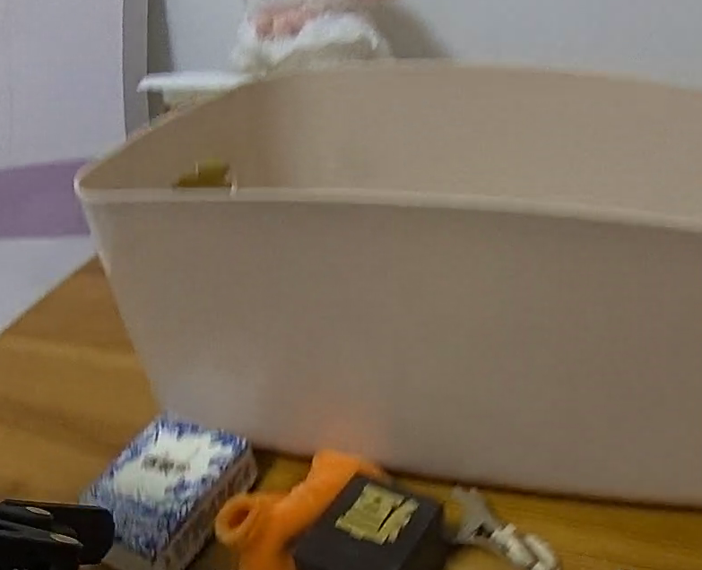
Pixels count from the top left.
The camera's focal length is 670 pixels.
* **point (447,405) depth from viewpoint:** 8.3 in
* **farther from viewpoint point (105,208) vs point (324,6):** point (324,6)
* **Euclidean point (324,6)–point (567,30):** 8.7 in
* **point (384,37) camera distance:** 25.2 in
